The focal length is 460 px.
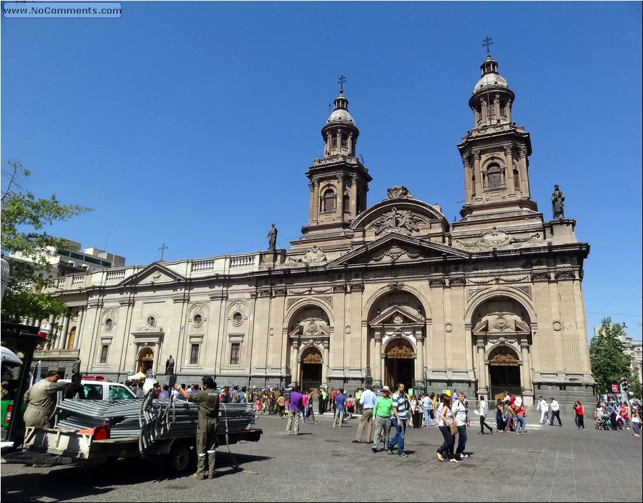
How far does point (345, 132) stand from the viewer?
46875mm

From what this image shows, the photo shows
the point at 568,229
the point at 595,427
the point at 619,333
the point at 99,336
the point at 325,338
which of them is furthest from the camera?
the point at 619,333

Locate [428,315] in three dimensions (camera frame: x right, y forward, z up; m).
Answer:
(7.85, 33.59, -4.68)

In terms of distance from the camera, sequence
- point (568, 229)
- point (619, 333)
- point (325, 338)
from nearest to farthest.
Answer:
point (568, 229), point (325, 338), point (619, 333)

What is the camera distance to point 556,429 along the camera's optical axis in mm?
22578

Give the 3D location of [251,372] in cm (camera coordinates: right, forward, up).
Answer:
(-577, 3759, -998)

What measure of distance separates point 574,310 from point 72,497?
29.6m

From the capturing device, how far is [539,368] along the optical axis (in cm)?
2941

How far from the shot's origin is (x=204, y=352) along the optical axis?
131ft

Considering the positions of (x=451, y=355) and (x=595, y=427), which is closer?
(x=595, y=427)

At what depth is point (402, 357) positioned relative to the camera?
3453 cm

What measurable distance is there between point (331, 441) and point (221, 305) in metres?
26.3

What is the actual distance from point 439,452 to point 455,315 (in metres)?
21.8

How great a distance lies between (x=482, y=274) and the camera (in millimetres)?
32562

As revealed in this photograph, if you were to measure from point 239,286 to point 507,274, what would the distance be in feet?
72.6

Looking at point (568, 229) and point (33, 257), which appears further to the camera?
point (568, 229)

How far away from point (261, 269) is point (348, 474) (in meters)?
31.0

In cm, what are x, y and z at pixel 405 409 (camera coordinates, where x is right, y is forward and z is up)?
(271, 1469, -510)

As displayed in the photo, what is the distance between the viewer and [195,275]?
42.8 meters

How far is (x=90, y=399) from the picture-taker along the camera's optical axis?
38.8 feet

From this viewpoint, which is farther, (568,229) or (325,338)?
(325,338)

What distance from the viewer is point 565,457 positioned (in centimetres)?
1308

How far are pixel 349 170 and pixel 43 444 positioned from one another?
126 ft
